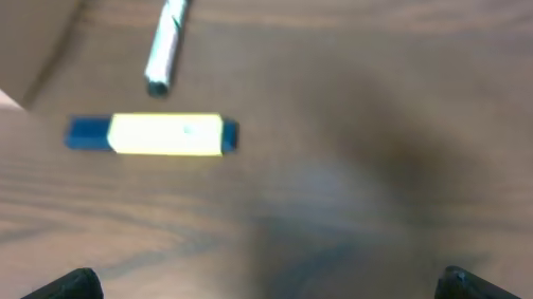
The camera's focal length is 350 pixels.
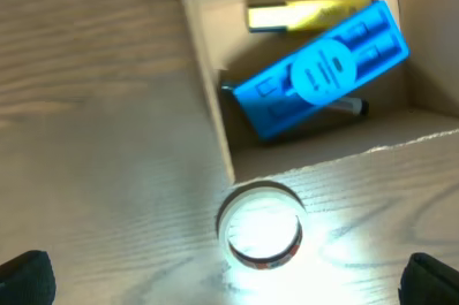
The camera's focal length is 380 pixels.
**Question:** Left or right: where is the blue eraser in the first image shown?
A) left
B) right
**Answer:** A

